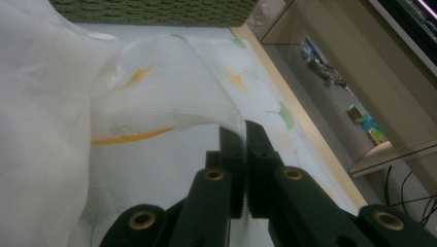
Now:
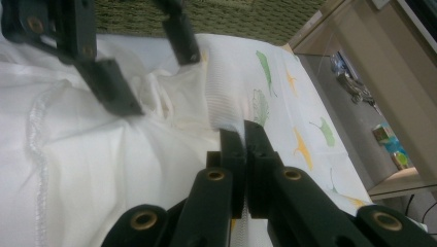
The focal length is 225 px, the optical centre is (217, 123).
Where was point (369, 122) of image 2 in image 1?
[343, 104]
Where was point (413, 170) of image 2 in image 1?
[388, 143]
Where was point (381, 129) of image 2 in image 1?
[355, 108]
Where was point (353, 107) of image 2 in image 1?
[326, 91]
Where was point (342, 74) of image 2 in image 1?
[312, 60]
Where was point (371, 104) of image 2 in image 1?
[343, 86]
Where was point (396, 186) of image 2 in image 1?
[374, 161]
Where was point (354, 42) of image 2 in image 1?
[318, 27]
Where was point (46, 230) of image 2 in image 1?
out of view
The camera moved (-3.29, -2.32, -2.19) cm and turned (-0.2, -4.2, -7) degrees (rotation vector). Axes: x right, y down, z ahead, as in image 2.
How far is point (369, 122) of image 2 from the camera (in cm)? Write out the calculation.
In image 1: (343, 104)
Lens distortion: small
Without the rotation = (343, 104) rotated by (0.2, 4.2, 7) degrees = (367, 120)
Disparity in x = 367 - 369 = -2 px, too small to triangulate
Depth: about 168.1 cm
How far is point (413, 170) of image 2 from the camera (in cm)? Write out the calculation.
In image 1: (388, 143)
Lens distortion: small
Without the rotation = (388, 143) rotated by (0.2, 4.2, 7) degrees = (411, 166)
Disparity in y = 166 - 170 = -4 px, too small to triangulate
Depth: about 134.3 cm
